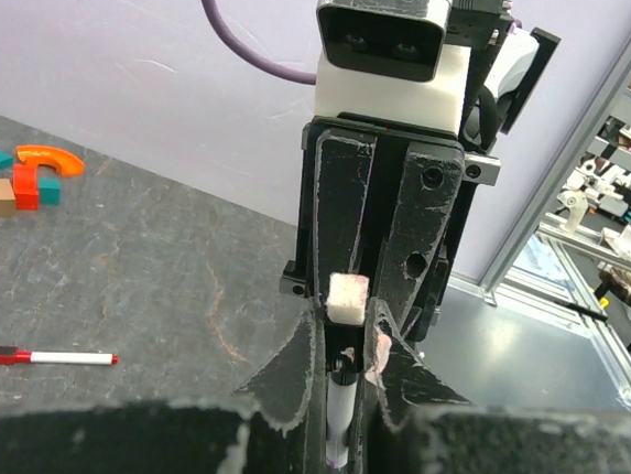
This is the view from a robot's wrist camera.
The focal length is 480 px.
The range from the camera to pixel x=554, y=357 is 0.744 m.
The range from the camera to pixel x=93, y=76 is 0.801 m.
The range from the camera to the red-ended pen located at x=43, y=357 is 0.452 m.
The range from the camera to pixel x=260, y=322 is 0.593 m.
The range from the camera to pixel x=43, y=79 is 0.817 m.
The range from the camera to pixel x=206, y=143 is 0.820 m.
